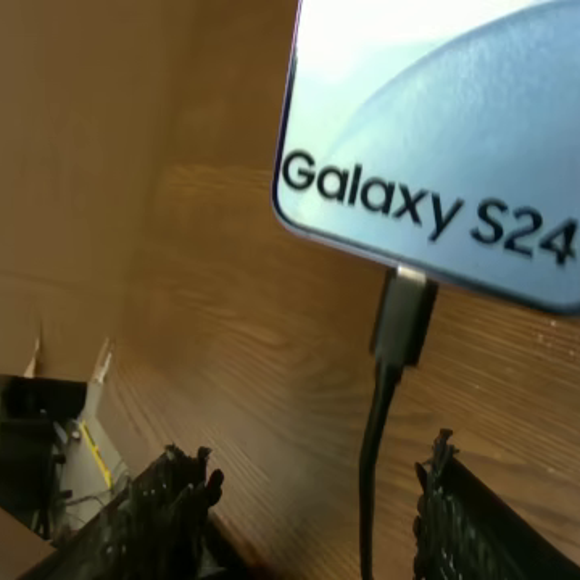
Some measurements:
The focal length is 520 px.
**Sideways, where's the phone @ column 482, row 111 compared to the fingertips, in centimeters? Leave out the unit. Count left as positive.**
-3.1

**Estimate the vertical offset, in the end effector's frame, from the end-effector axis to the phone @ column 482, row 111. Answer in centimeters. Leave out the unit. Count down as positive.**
-6.0

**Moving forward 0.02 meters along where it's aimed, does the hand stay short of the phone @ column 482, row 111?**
Yes

